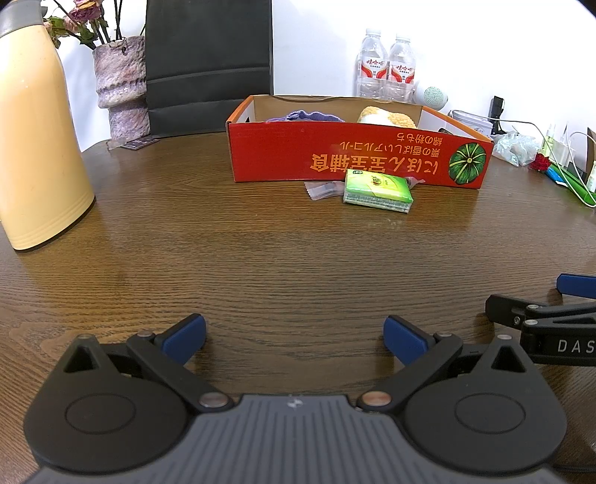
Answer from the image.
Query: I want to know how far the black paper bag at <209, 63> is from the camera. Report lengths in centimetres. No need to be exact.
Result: 40
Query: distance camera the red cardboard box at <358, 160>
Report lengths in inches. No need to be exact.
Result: 11
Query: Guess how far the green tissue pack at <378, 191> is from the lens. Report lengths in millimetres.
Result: 243
